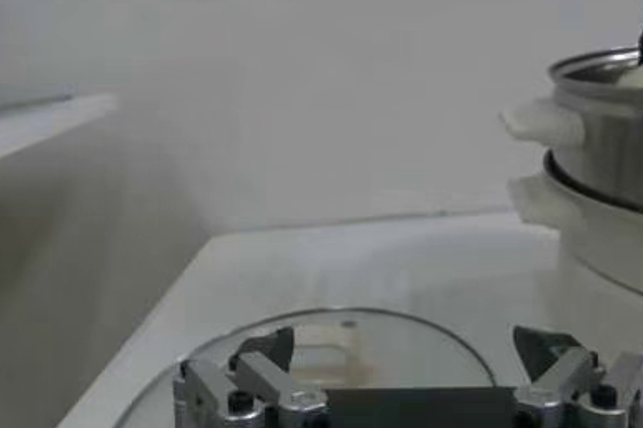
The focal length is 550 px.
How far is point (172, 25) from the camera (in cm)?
67.2
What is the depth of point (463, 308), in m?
0.52
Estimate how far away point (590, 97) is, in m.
0.34
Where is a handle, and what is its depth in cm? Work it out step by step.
Pixel: (540, 120)
Opposite edges: (503, 123), (582, 123)
Size in pixels = 582 - 503 = 79 px
True size ≈ 5.2 cm
Depth = focal length × true size / size in pixels = 550 × 5.2 / 79 = 36.2 cm
